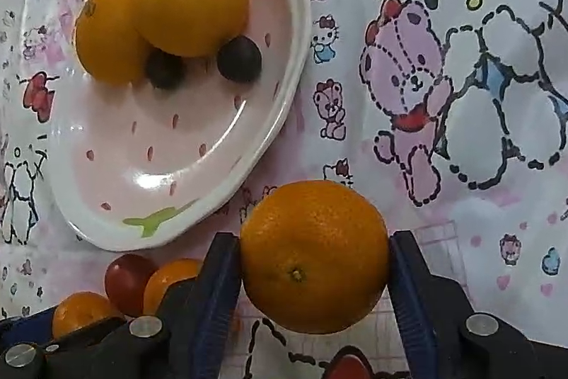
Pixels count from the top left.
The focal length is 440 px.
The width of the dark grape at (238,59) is 23mm.
